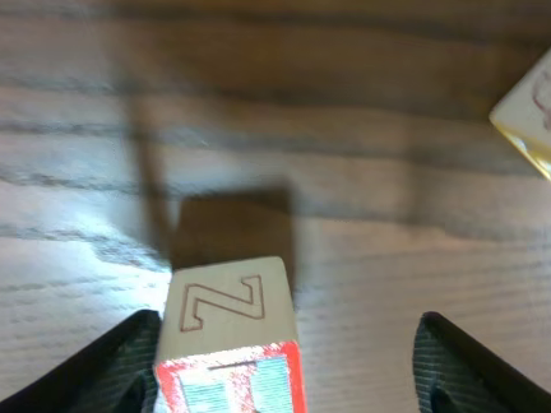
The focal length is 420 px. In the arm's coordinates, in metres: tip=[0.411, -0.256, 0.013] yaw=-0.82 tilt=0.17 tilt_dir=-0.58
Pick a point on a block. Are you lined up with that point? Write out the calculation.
Block: at (228, 357)
Going straight down, the gripper lands at: (281, 332)
Offset right in the image: about -0.013 m
Offset up in the image: about 0.004 m
Image right, in the arm's axes = (cos(yaw), sin(yaw)) = (cos(-0.82), sin(-0.82)) = (0.682, -0.731)
Image up, in the arm's axes = (-sin(yaw), cos(yaw)) = (0.731, 0.682)
Move = offset right * image right + offset up * image up = -0.013 * (0.682, -0.731) + 0.004 * (0.731, 0.682) = (-0.006, 0.012) m
Goal = tip + move = (0.411, -0.256) + (-0.006, 0.012) = (0.405, -0.244) m
Length of the move = sqrt((-0.006)^2 + 0.012^2) = 0.013 m
Lined up (within 0.02 m)? 0.013 < 0.02, so yes
